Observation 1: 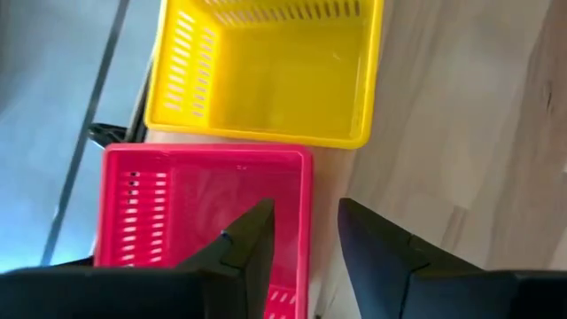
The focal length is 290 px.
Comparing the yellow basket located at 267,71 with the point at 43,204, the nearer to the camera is the yellow basket located at 267,71.
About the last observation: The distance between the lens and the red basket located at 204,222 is 269 mm.
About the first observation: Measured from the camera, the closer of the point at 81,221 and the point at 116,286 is the point at 116,286.
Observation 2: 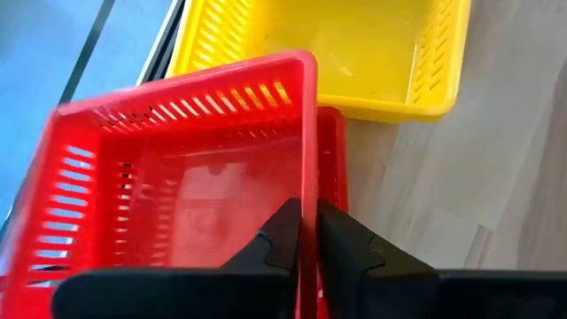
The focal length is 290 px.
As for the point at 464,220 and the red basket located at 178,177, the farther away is the point at 464,220.
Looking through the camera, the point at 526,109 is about 215 mm away.
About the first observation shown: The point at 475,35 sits 226 mm from the camera.
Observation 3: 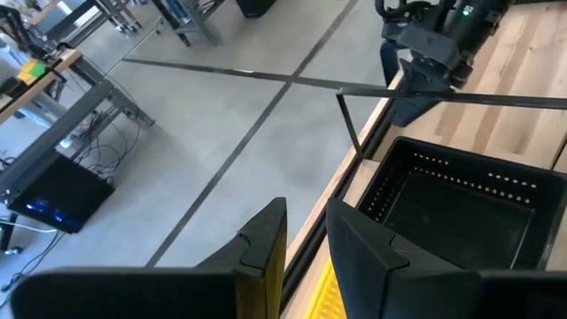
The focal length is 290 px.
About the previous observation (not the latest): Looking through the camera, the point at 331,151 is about 147 mm away.
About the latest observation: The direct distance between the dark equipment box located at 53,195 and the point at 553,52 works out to 2885 mm.
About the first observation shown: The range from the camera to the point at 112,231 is 222 mm.
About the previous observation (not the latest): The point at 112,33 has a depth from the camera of 1493 mm.
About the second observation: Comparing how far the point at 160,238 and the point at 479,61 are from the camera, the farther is the point at 479,61.
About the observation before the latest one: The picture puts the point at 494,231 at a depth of 210 mm.
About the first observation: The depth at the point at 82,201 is 1631 mm.
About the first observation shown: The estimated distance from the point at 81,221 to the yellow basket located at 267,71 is 1834 mm.
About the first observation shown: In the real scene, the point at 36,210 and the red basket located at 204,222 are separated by 2110 mm, point to point.
